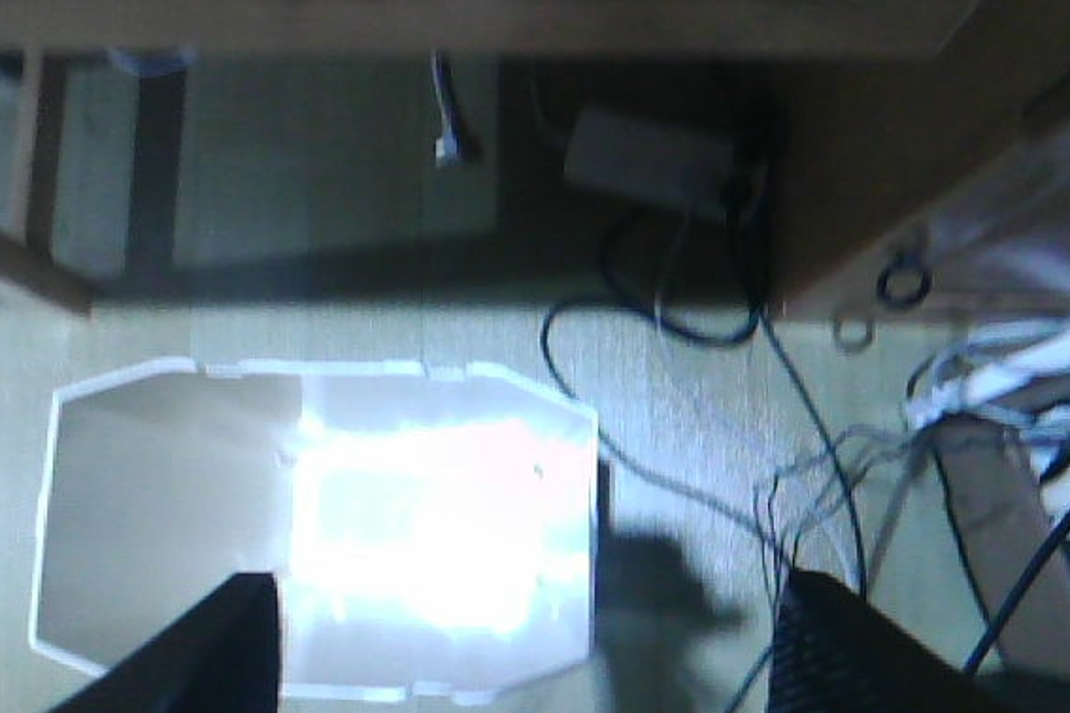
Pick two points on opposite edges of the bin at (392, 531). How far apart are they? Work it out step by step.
Actual span ≈ 31.7 cm
Opposite edges: (38, 523), (595, 536)
Span in pixels = √((595 - 38)² + (536 - 523)²) = 557 px
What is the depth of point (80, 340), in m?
1.00
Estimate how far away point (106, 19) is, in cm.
37.8
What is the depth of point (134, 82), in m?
1.06
